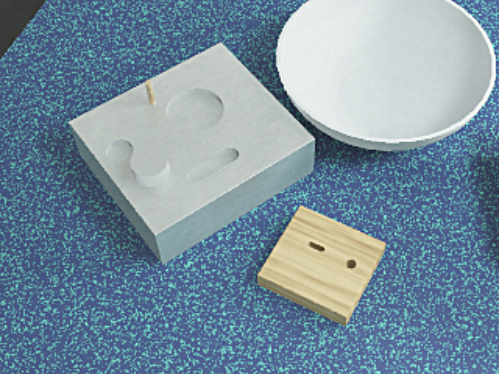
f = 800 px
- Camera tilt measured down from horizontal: 56 deg
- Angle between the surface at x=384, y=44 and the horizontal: 32 deg
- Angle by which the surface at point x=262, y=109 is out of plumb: 90 deg
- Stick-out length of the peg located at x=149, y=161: 13 mm
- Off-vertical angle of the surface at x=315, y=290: 89 deg
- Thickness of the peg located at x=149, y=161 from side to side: 27 mm
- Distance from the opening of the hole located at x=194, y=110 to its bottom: 5 mm
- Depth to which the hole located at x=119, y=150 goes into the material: 5 mm
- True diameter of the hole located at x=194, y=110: 44 mm
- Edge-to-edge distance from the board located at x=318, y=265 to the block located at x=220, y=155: 26 mm
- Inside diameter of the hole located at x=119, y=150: 20 mm
